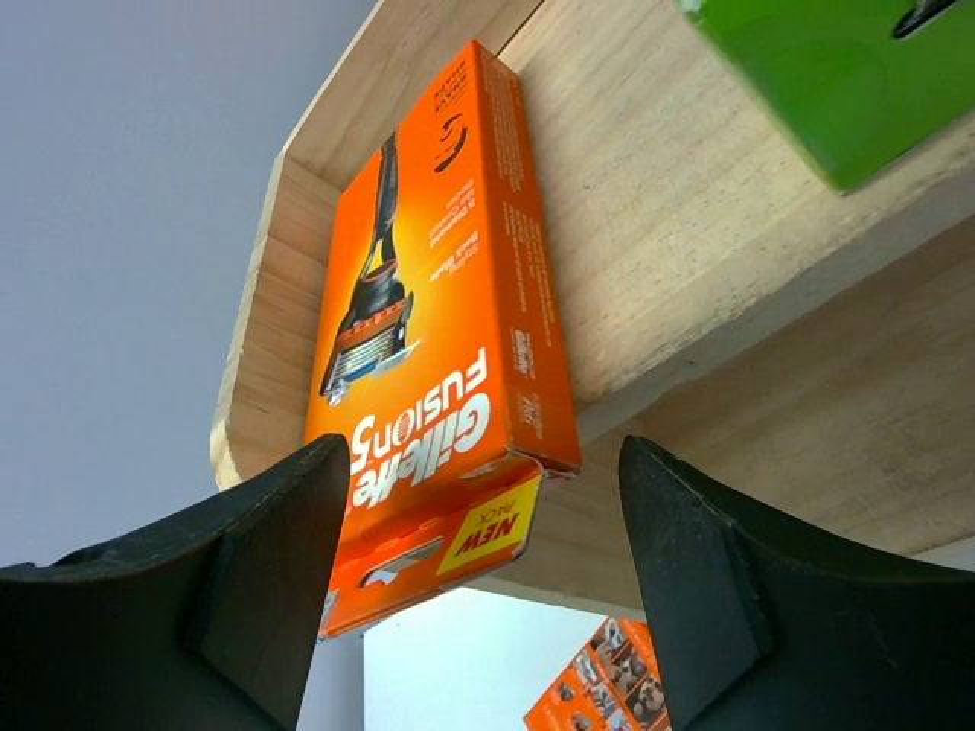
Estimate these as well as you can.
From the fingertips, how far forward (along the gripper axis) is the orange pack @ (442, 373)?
2.0 cm
